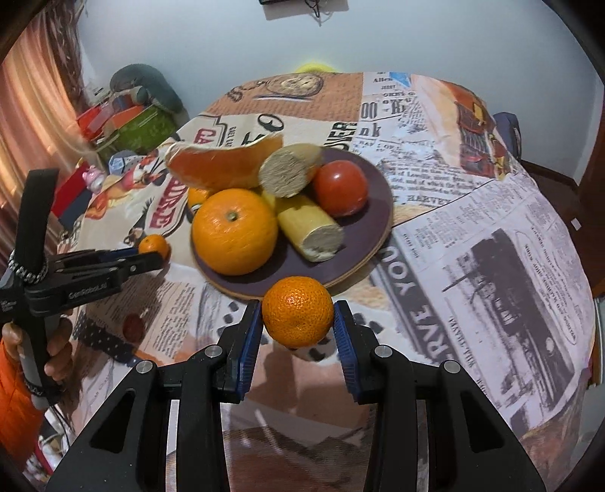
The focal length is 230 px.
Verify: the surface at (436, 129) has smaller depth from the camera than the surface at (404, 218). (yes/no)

no

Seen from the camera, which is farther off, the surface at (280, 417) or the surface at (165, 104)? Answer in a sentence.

Between the surface at (165, 104) and the surface at (280, 417), the one that lies farther from the camera is the surface at (165, 104).

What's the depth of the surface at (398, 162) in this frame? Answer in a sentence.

The distance between the lens and the surface at (398, 162) is 25 centimeters.

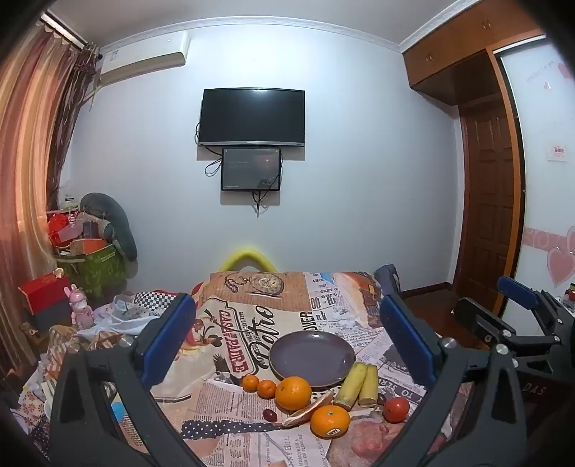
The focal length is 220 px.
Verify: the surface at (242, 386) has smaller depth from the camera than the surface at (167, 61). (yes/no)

yes

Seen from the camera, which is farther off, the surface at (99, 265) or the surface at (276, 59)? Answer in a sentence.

Between the surface at (276, 59) and the surface at (99, 265), the one that lies farther from the camera is the surface at (276, 59).

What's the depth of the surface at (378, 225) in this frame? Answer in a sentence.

The distance between the lens and the surface at (378, 225) is 169 centimeters.

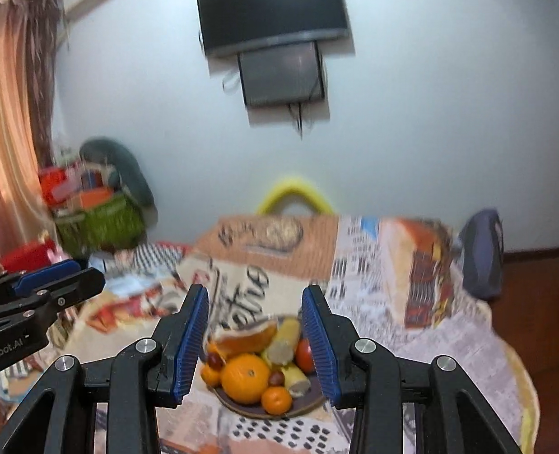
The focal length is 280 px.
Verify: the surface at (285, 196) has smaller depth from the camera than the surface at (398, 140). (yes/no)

no

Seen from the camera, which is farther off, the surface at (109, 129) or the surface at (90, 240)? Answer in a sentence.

Between the surface at (90, 240) and the surface at (109, 129), the one that lies farther from the camera is the surface at (109, 129).

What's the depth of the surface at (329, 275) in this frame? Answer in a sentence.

The distance between the lens and the surface at (329, 275) is 61 centimeters.

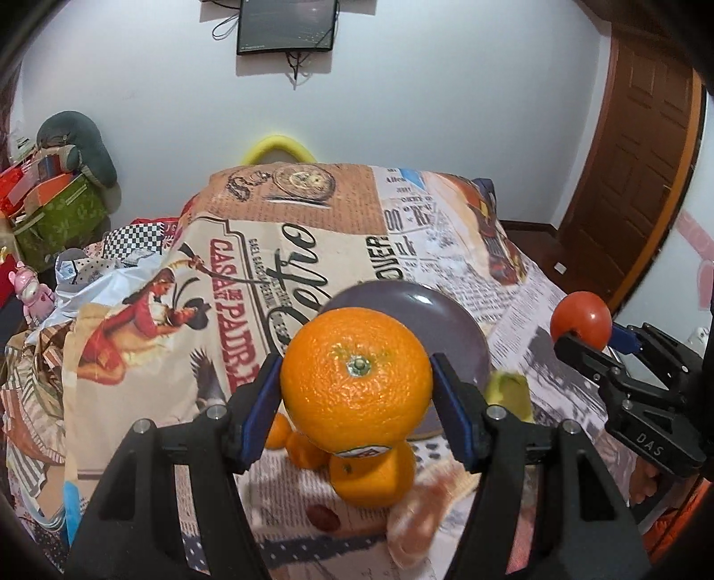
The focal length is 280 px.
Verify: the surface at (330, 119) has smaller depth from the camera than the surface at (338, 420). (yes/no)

no

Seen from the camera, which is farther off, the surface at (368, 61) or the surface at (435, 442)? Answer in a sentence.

Between the surface at (435, 442) and the surface at (368, 61), the one that lies farther from the camera is the surface at (368, 61).

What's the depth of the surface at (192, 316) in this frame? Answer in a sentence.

The distance between the lens and the surface at (192, 316) is 27 centimeters.

